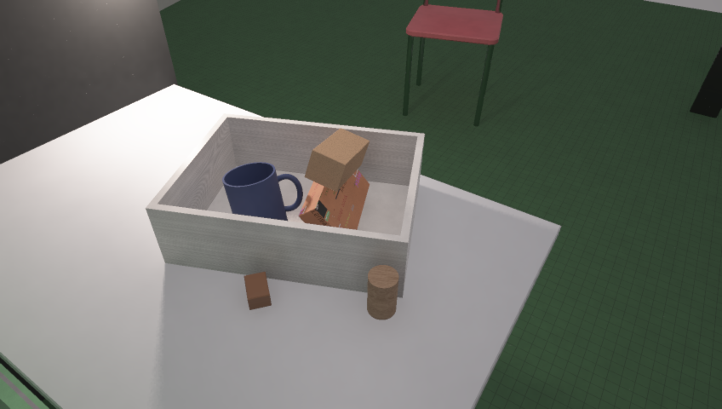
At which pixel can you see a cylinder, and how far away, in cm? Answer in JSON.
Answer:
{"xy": [382, 291], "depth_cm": 67.8}

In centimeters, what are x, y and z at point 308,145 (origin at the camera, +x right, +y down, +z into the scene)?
(-10.4, -11.7, 95.3)

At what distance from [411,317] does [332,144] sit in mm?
306

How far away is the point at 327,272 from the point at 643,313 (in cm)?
131.0

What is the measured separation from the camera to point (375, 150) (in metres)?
0.93

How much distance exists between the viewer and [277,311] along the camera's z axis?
0.73m

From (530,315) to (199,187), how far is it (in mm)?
1162

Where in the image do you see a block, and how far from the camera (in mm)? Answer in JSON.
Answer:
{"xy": [257, 290], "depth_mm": 726}

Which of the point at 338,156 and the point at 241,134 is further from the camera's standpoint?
the point at 241,134

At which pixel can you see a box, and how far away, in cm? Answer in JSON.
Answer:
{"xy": [336, 159], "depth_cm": 75.6}

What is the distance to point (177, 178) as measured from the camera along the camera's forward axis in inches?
31.00

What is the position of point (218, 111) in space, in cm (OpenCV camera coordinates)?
(-35.9, -23.5, 120.9)

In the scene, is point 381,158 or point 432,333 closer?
point 432,333

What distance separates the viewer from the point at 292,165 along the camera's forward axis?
3.257 feet

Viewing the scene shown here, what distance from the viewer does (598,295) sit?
163.4cm

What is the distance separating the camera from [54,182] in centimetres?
97.3

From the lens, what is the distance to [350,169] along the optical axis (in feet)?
2.63

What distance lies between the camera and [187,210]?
28.57 inches

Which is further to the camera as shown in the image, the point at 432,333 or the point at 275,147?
the point at 275,147

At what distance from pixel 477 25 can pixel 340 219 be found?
188.6 centimetres

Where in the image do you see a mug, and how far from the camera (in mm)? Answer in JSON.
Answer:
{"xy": [260, 192], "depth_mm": 766}
